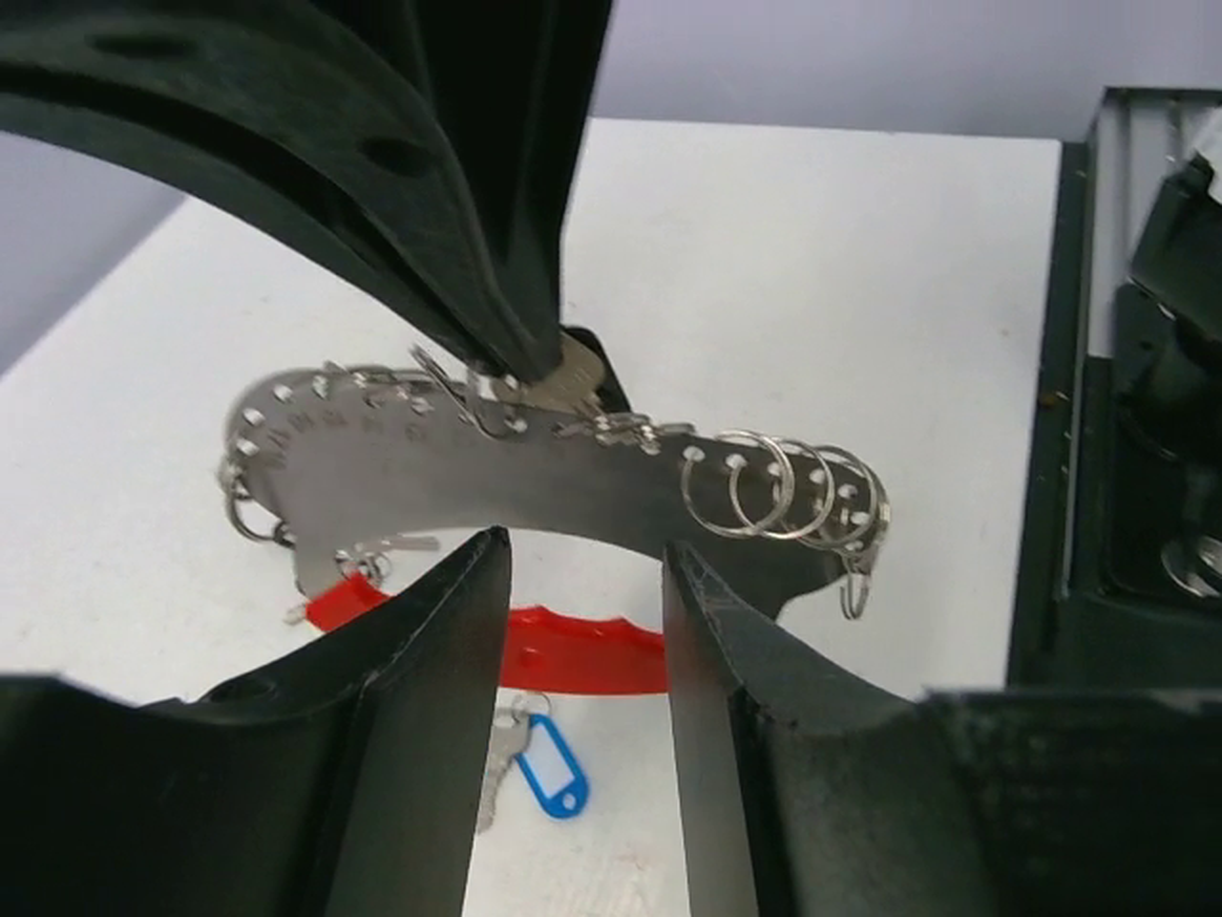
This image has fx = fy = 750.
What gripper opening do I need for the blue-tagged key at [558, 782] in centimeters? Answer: 2.2
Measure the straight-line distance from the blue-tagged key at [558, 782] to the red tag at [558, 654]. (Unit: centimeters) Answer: 14.9
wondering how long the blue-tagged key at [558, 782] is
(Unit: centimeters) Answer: 3.9
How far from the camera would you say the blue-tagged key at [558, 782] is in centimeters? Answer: 32.0
